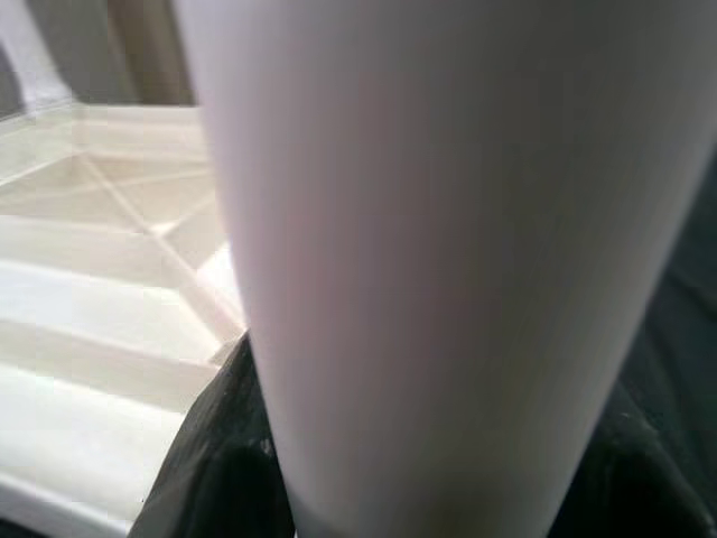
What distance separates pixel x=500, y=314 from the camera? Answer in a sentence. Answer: The depth is 53 mm.
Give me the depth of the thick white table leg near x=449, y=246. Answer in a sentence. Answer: Its depth is about 48 mm.
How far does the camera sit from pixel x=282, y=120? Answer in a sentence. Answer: The camera is 50 mm from pixel x=282, y=120.
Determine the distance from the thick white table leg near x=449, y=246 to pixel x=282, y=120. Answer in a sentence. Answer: That's roughly 23 mm.
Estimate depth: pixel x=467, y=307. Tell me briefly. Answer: Around 52 mm.
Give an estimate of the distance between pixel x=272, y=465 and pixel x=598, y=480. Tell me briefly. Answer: approx 44 mm
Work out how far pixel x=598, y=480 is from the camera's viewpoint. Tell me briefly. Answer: Approximately 61 mm.
